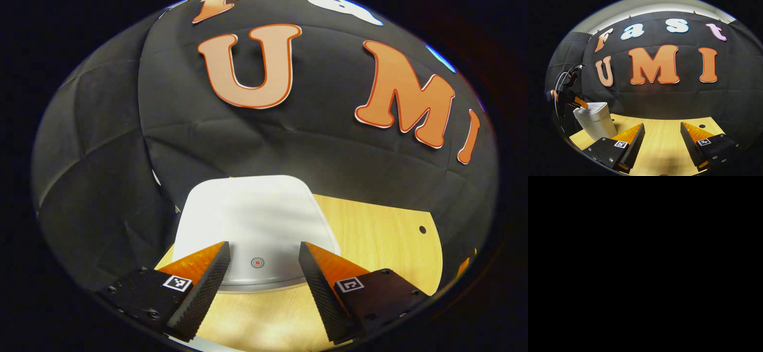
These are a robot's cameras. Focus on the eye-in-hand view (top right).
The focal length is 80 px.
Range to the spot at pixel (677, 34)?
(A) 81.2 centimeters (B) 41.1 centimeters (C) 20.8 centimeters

(B)

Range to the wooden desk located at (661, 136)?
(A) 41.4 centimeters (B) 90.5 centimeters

(A)

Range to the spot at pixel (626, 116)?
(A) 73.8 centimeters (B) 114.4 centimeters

(A)

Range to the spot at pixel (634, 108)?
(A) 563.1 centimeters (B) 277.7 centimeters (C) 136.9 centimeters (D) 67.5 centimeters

(D)

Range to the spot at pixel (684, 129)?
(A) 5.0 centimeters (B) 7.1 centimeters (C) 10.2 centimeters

(C)

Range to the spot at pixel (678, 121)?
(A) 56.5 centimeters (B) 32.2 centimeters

(A)

